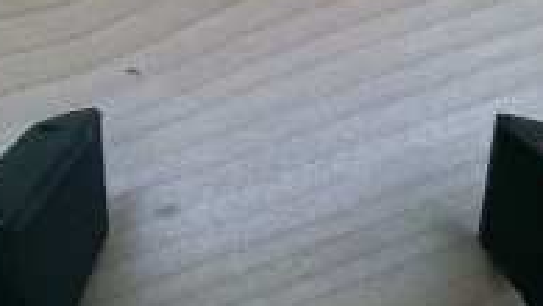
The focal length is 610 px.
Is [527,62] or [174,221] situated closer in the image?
[174,221]

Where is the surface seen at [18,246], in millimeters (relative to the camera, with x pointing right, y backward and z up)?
(-28, -66, -10)

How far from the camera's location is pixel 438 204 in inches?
4.62

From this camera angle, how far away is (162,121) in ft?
0.394

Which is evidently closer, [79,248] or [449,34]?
[79,248]

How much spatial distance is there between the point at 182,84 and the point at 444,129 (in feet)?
0.177

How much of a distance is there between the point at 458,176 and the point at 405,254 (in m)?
0.020

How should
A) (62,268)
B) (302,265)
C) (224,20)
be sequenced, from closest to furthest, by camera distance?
(62,268)
(302,265)
(224,20)

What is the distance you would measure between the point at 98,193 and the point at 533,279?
6.2 cm

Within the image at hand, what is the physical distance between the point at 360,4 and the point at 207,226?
62 millimetres

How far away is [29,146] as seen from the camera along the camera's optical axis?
0.081 meters

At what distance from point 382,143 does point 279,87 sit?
0.078ft

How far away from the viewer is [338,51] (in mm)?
130

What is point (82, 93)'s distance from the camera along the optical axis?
121mm

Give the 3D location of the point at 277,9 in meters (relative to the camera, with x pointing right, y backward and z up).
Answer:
(0.001, -0.134, 0.032)

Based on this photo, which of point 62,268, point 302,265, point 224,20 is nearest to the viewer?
point 62,268

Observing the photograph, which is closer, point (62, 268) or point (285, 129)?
point (62, 268)

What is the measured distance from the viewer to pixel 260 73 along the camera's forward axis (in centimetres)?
12.6

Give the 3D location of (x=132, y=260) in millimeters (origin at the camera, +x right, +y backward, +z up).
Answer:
(-25, -108, -19)

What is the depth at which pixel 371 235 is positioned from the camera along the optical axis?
0.114 metres

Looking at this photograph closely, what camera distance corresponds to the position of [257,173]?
0.384 ft

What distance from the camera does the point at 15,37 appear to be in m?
0.126

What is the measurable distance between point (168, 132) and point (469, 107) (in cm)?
6.2
